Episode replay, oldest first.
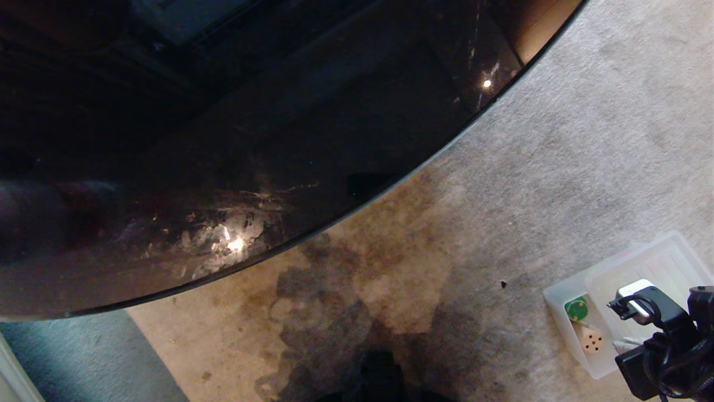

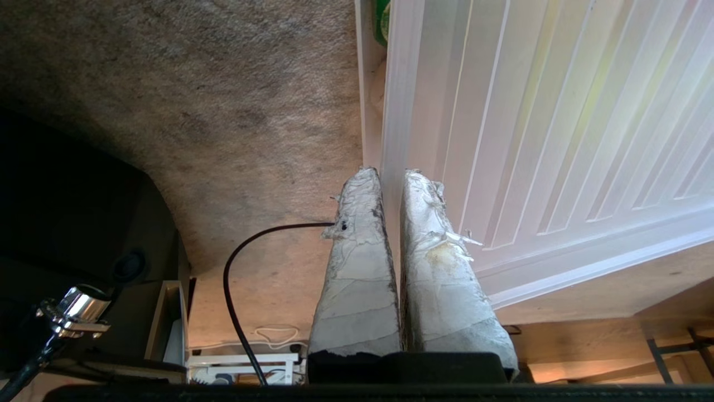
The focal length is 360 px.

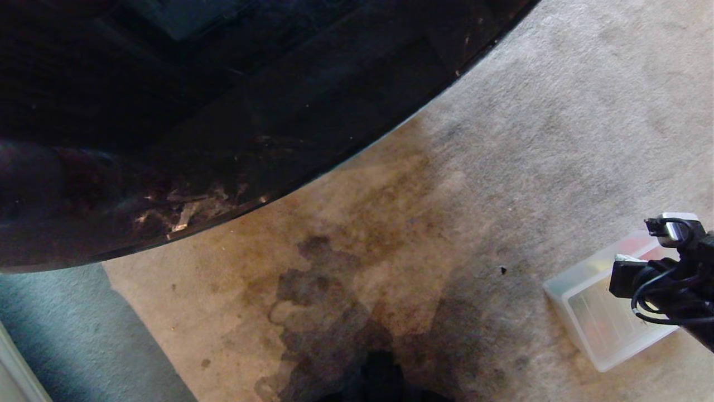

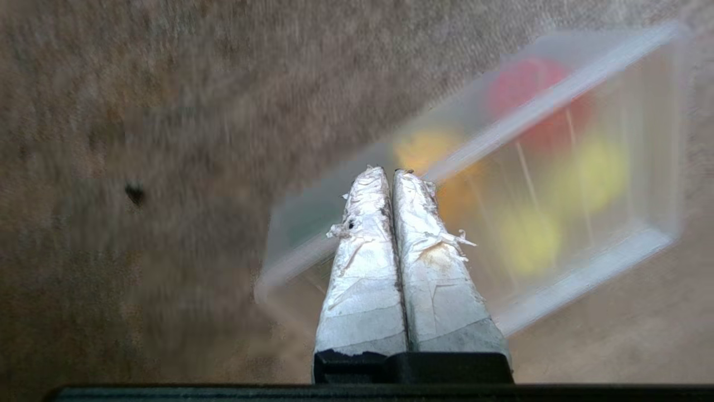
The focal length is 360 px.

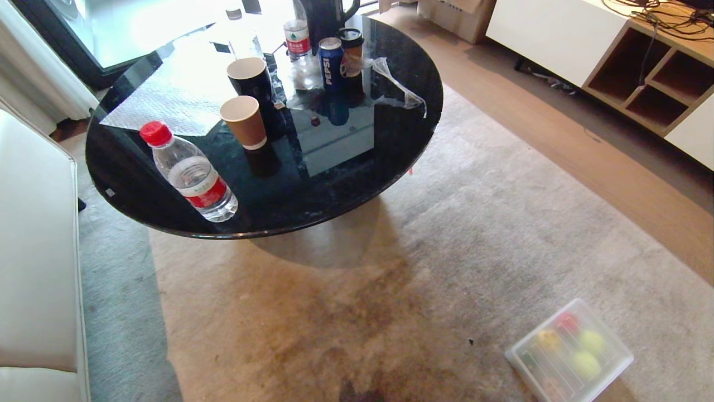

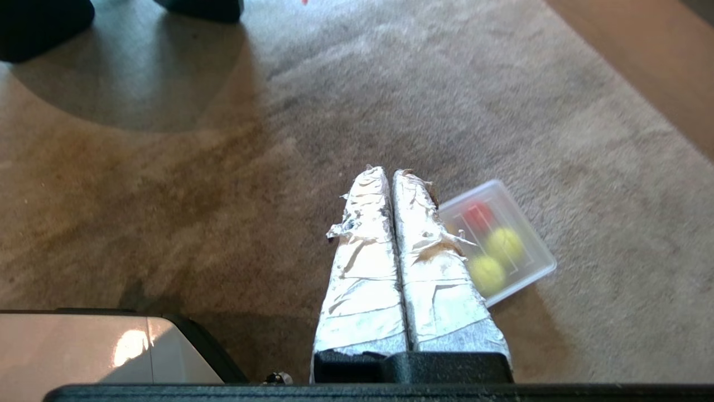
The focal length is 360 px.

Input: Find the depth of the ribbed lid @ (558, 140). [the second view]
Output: Close to 22 centimetres.
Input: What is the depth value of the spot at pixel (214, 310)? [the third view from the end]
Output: 31 centimetres from the camera.
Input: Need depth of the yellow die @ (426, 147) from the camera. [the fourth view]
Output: Roughly 24 centimetres from the viewpoint.
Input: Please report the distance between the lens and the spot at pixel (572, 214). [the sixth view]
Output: Roughly 71 centimetres.
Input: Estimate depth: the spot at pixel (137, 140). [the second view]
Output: Somewhere near 37 centimetres.
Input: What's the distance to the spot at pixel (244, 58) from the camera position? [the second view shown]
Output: The spot at pixel (244, 58) sits about 29 centimetres away.
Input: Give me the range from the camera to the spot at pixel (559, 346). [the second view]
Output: Roughly 173 centimetres from the viewpoint.
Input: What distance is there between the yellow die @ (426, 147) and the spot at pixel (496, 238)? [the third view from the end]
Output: I'd say 9 centimetres.
